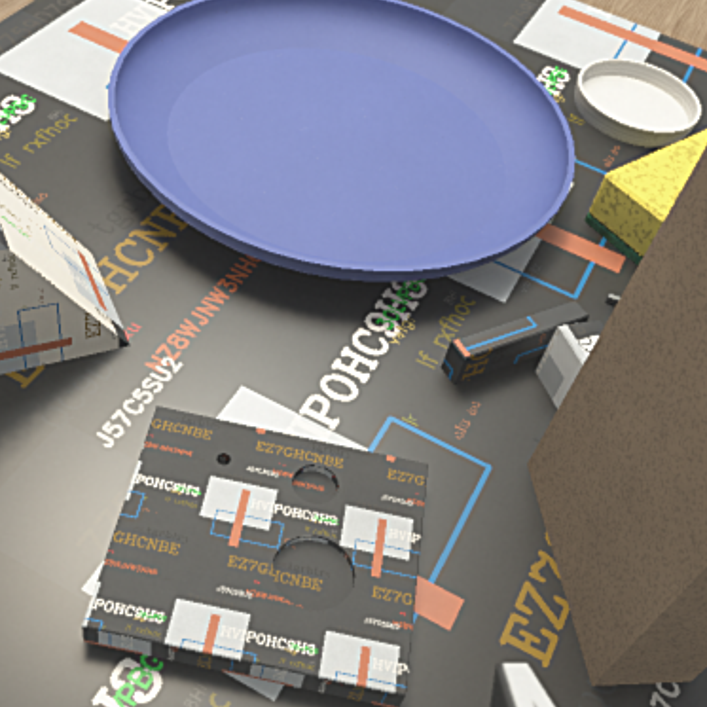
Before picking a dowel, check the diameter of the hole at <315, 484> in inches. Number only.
0.8

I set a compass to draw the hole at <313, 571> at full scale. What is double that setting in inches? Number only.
1.3

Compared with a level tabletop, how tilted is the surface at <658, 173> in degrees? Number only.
0

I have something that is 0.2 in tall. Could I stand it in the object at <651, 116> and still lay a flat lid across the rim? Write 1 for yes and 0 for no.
1

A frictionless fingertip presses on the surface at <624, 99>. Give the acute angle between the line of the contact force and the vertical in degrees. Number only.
0

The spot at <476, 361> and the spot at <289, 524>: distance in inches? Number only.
5.2

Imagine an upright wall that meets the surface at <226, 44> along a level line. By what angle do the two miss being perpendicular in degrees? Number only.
24

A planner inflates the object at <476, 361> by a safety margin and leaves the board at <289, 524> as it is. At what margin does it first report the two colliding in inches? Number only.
2.4

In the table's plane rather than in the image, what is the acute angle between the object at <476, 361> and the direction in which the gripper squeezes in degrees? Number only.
27

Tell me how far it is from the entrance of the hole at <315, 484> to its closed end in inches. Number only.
0.2

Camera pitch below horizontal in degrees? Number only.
47

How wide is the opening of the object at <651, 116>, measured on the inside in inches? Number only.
3.1

